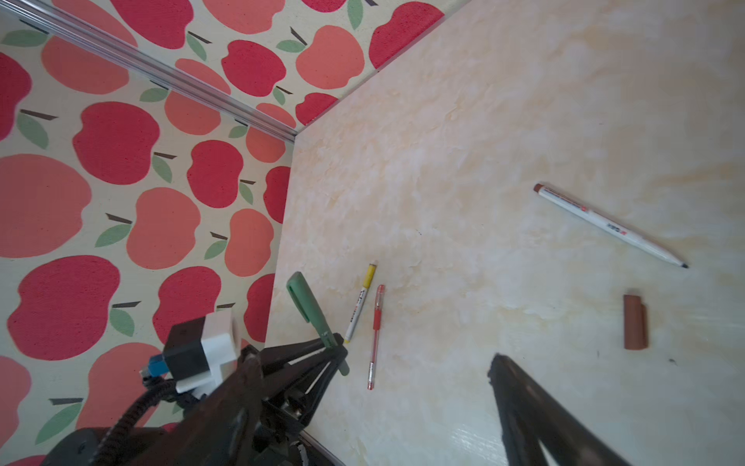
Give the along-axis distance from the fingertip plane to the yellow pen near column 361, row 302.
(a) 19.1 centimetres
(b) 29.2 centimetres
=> (b)
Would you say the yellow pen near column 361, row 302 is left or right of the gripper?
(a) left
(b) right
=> (a)
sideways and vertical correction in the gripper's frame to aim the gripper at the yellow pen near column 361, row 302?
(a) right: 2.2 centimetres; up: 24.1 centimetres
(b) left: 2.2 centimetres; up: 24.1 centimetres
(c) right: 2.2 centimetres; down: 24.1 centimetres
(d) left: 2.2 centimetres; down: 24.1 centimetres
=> (d)
